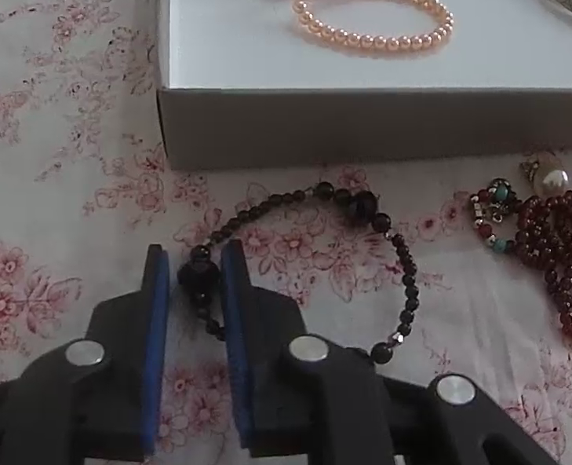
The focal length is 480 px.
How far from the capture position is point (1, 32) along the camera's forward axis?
0.559 feet

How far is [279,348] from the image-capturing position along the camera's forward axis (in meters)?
0.087

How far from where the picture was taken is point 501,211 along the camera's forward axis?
146mm

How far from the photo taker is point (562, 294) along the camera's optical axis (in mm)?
134

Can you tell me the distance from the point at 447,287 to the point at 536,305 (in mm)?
32

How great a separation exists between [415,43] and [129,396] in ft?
0.546

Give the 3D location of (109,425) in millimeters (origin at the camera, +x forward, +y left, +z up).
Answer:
(67, 26, -31)

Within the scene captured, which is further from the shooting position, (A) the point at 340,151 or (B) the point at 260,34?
(B) the point at 260,34

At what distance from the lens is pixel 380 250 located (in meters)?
0.140

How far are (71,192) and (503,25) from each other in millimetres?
202

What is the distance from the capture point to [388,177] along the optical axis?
0.500 ft

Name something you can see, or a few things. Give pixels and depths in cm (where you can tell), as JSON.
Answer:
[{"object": "grey tray", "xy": [456, 122], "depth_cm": 13.8}, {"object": "black bead bracelet", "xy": [353, 204]}, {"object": "dark red bead bracelet", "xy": [564, 250]}]

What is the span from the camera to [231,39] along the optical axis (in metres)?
0.175

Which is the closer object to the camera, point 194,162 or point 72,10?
point 194,162

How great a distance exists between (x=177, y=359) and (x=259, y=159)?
0.063m

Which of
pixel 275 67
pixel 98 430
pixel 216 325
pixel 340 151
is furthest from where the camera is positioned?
pixel 275 67

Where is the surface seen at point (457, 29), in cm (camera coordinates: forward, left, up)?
(19.4, -8.1, 8.6)

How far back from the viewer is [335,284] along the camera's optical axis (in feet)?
0.438
